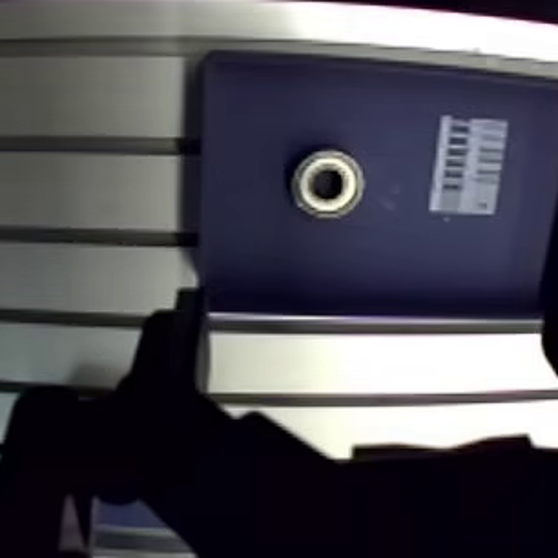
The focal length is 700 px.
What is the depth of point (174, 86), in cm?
33.4
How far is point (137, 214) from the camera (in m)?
0.36
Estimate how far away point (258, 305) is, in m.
0.36
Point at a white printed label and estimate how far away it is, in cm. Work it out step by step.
Location: (471, 143)
Edges: (461, 214), (475, 118)
Size in the image = sqrt((475 - 461)**2 + (214 - 118)**2) = 97 px
True size ~ 5.0 cm
Depth = focal length * true size / size in the image = 700 * 5.0 / 97 = 36.1 cm
